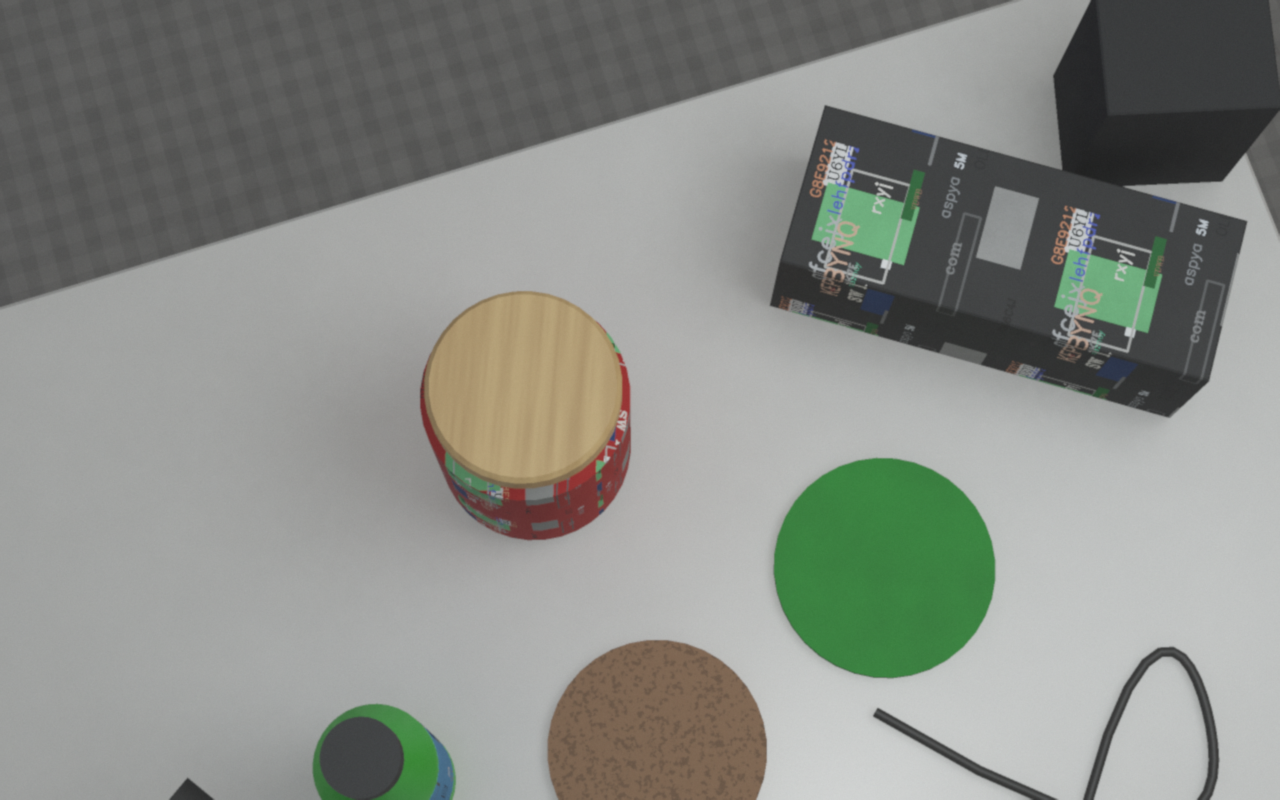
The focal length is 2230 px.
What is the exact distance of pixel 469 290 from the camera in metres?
1.019

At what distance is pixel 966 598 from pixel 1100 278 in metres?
0.153

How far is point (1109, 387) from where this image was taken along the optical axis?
0.986m

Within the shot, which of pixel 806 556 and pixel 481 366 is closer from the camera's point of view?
pixel 481 366

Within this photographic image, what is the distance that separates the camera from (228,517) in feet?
3.264

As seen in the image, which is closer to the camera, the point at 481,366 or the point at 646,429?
the point at 481,366

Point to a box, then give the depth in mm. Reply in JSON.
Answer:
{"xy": [1008, 263], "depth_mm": 947}

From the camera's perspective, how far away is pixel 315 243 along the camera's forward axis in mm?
1024

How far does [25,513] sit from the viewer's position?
3.264ft

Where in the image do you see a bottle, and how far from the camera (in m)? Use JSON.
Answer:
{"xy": [381, 758], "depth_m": 0.824}

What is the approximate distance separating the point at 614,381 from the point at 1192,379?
0.249 m

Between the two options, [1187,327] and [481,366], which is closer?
[481,366]

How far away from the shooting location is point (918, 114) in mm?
1039

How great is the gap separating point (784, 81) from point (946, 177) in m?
0.120

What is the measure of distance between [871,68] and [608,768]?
0.346m

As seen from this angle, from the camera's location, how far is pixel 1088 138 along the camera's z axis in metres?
0.974

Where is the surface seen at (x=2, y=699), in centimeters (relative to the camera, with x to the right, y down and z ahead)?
(-27.8, 13.1, 97.6)

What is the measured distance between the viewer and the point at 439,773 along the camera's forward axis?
0.886m

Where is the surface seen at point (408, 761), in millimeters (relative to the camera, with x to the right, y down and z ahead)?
(-88, 137, 846)
